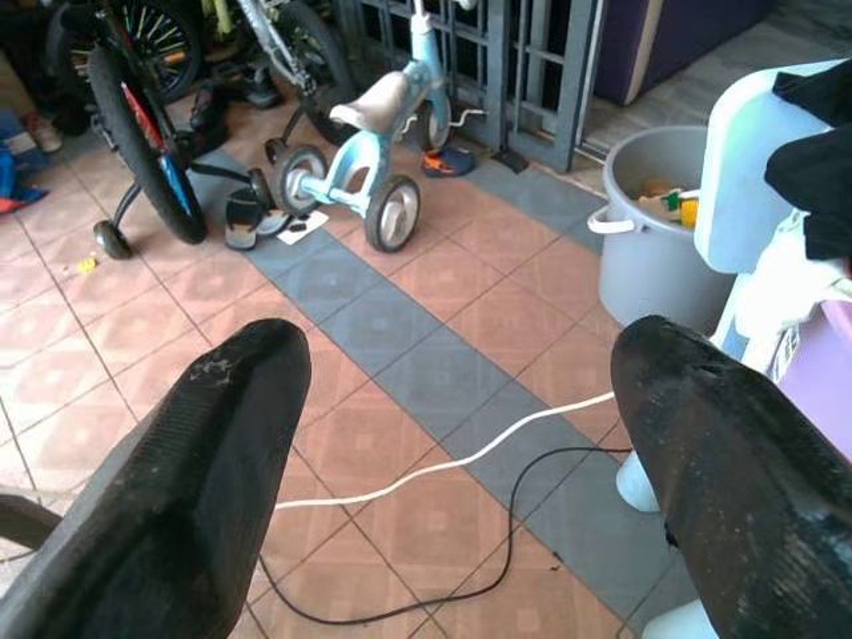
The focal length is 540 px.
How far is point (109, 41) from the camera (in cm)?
121.7
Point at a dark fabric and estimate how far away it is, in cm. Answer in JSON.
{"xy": [808, 172], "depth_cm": 34.2}
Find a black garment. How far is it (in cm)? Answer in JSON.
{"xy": [823, 93], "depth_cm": 38.8}
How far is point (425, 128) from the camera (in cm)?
141.5
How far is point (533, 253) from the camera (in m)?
1.21
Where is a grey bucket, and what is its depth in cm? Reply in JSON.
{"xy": [643, 246], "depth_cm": 88.5}
